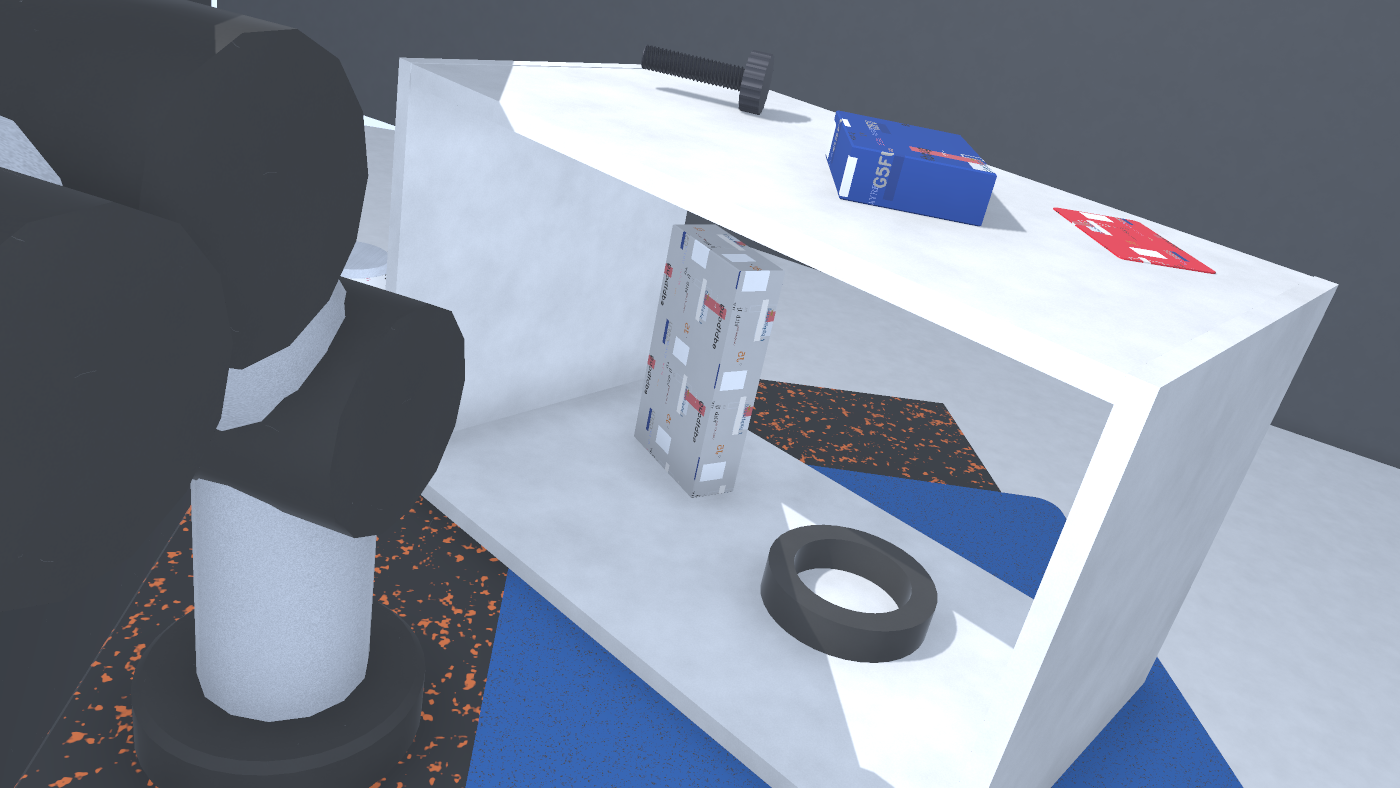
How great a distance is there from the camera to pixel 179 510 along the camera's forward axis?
34.70 inches

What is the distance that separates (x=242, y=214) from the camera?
0.289 meters

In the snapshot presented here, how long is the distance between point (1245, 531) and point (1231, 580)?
315mm

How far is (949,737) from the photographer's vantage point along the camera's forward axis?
57.1 centimetres

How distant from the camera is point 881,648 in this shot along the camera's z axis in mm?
611

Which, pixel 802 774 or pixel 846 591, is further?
pixel 846 591

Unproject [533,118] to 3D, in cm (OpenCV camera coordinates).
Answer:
(-8.8, -14.6, 54.6)

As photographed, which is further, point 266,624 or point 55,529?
point 266,624

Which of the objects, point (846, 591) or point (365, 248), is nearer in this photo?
point (846, 591)

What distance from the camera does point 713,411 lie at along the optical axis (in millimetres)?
712

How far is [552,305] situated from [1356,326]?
3.416 metres

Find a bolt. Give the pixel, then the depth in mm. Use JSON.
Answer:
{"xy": [718, 73], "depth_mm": 662}

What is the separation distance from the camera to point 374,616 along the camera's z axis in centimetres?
53.7

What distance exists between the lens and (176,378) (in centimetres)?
27.0

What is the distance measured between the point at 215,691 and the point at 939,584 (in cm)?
45.0

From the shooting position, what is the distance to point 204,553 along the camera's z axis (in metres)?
0.433

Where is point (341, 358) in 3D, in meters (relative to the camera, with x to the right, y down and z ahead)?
(-0.131, -0.013, 0.378)

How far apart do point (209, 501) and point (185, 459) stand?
0.493 ft
